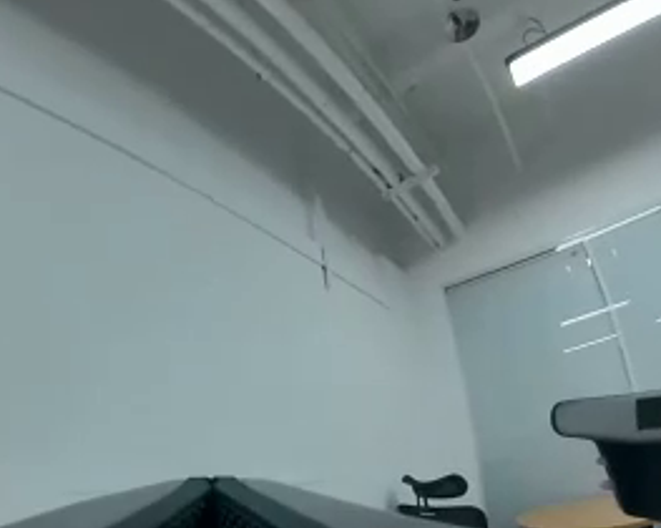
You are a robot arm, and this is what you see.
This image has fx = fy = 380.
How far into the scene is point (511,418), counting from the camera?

2.51 meters.

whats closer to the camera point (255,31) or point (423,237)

Point (255,31), by the look of it.

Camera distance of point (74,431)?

Depth: 0.69 meters.

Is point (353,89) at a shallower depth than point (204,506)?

no

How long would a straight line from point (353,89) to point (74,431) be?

roughly 1.84 meters

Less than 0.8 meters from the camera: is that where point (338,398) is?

no

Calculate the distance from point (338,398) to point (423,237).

It's about 1.72 meters.

